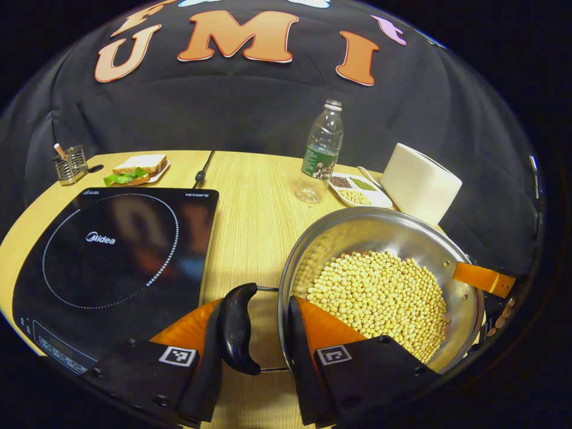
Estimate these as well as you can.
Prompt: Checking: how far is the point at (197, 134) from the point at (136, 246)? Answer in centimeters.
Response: Best guess: 52.0 centimetres.

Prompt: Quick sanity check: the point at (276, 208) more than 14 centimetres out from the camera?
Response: Yes.

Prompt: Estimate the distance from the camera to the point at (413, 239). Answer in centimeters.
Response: I'd say 24.2 centimetres.

